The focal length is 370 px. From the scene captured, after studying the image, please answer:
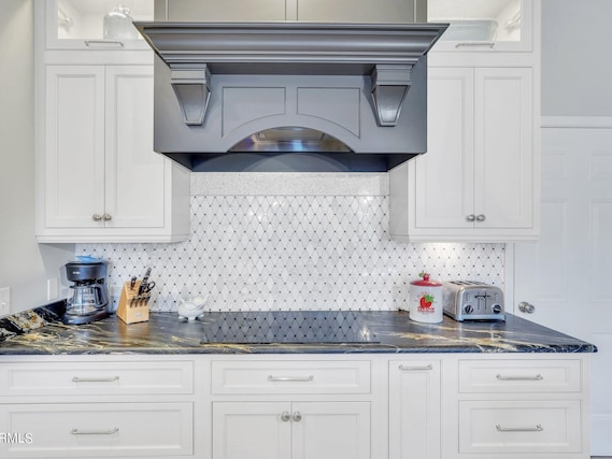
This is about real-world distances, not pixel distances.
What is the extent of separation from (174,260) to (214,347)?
79 cm

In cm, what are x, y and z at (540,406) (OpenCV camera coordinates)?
(99, 75, 159)

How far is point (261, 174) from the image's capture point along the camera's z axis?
7.05 ft

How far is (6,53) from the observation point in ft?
5.19

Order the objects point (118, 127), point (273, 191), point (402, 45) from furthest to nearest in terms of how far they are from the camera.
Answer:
1. point (273, 191)
2. point (118, 127)
3. point (402, 45)

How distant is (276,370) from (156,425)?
551mm

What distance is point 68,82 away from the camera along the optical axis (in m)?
1.77

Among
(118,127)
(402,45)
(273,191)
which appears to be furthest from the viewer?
(273,191)

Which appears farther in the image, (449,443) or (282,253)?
(282,253)

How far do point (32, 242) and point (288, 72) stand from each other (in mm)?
1491

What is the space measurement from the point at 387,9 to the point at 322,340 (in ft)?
4.84

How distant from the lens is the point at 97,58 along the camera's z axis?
177cm

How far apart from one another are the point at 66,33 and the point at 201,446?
206cm

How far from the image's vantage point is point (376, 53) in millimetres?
1519

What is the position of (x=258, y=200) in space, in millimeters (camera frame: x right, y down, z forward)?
(-283, -172, 2158)

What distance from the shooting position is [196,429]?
4.96ft

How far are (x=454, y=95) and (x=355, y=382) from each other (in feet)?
4.80

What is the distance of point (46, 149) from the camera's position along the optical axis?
69.7 inches

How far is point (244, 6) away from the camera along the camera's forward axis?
156 centimetres

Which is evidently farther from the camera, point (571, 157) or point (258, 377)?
point (571, 157)

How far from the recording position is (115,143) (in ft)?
5.89

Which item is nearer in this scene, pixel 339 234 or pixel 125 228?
pixel 125 228

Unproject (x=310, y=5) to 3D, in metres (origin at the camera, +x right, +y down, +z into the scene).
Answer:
(0.02, -0.96, 1.58)
